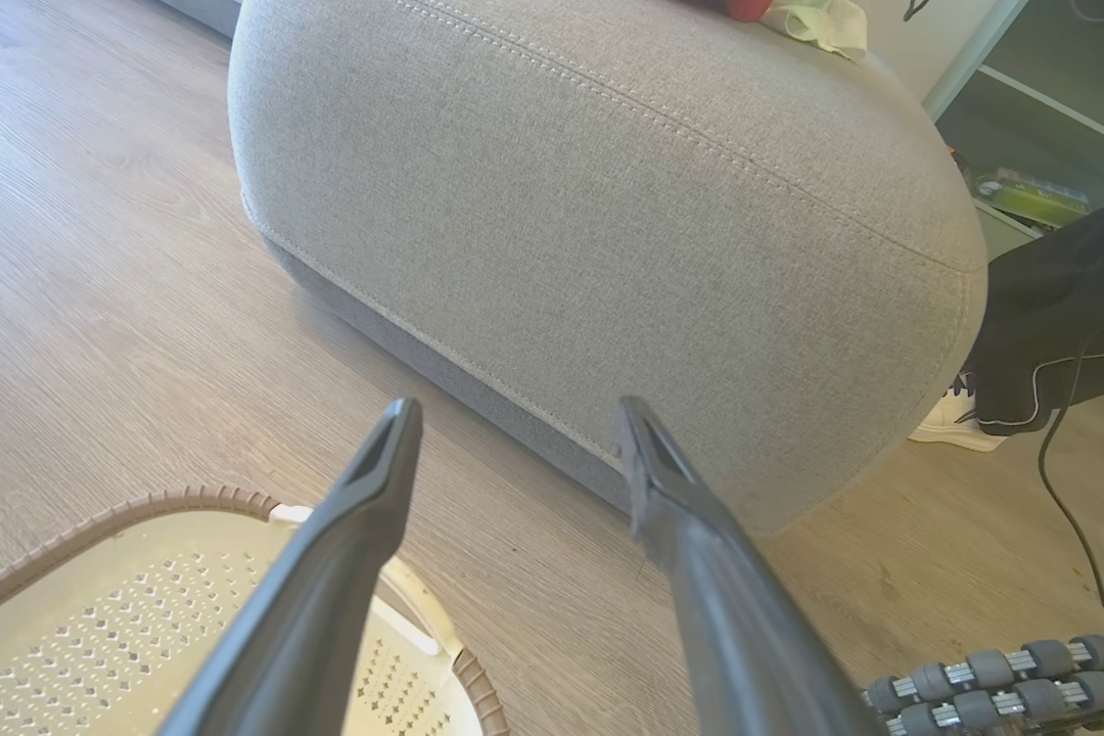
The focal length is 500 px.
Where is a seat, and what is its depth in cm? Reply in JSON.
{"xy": [597, 205], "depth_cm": 28.9}
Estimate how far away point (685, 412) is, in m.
0.32
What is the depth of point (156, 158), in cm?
66.7
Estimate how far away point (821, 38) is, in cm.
40.4
